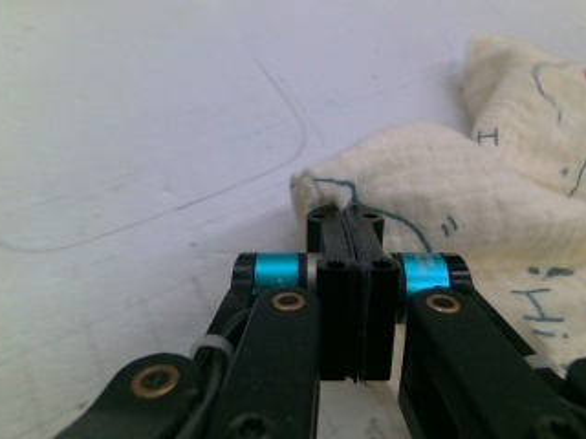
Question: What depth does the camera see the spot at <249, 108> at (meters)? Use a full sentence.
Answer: The distance between the lens and the spot at <249, 108> is 0.206 m.

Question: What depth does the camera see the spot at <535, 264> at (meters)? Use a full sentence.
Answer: The distance between the lens and the spot at <535, 264> is 0.155 m.

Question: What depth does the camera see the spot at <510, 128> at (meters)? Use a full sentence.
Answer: The distance between the lens and the spot at <510, 128> is 0.198 m.

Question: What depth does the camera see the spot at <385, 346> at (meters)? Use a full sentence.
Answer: The distance between the lens and the spot at <385, 346> is 0.082 m.

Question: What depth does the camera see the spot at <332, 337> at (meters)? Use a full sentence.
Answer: The distance between the lens and the spot at <332, 337> is 0.083 m.

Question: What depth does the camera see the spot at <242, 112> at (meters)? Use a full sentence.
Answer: The distance between the lens and the spot at <242, 112> is 0.204 m.

